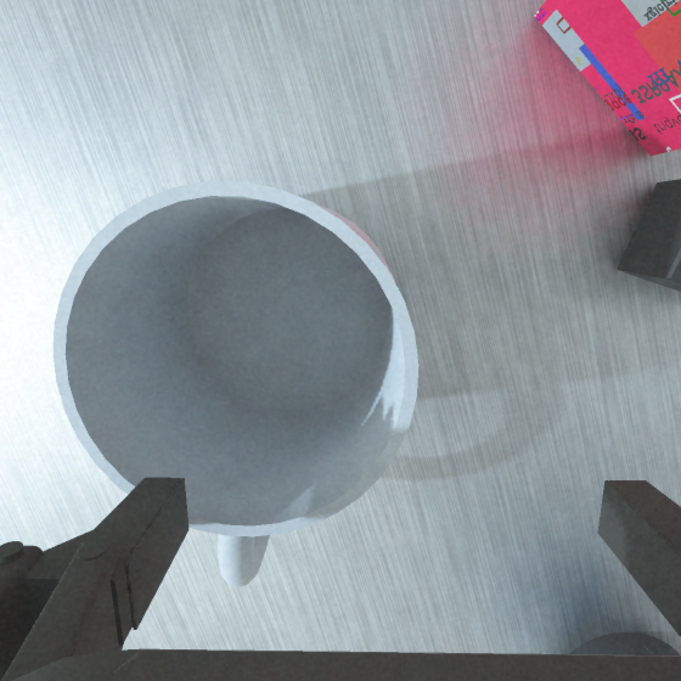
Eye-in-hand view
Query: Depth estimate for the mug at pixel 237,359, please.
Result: The camera is 192 mm from the mug at pixel 237,359.
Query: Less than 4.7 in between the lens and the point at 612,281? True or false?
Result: False.
